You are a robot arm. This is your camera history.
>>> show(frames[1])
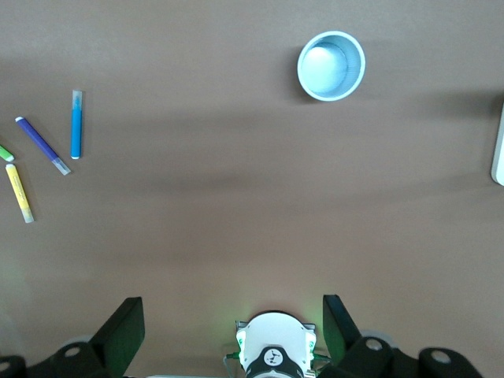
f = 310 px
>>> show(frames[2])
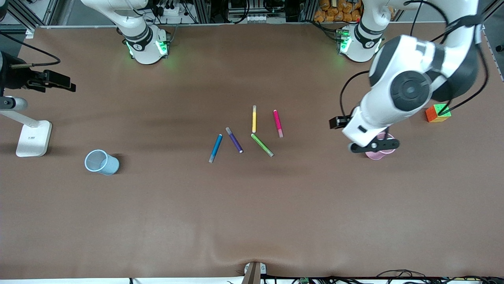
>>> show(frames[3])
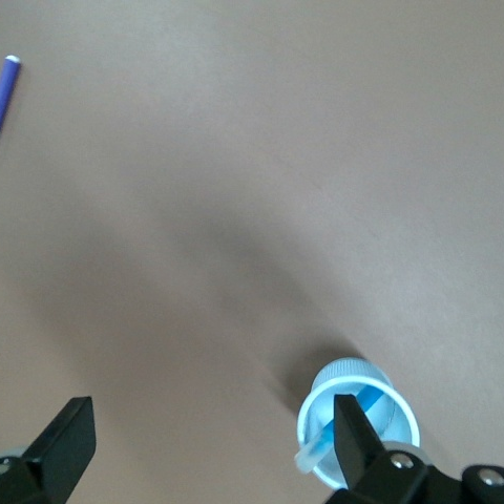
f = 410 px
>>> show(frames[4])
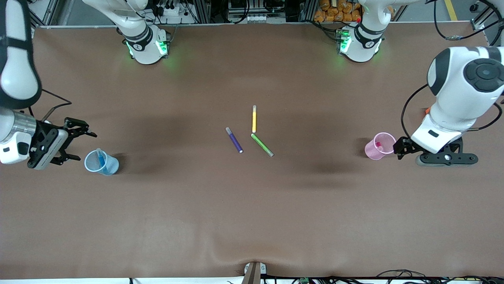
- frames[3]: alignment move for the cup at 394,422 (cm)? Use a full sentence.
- The end effector points straight at the cup at 394,422 after shifting 15.3 cm right and 11.8 cm down.
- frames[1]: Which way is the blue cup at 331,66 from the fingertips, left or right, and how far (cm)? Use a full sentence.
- For the fingers to line up with the blue cup at 331,66, the hand should shift 14.2 cm right.
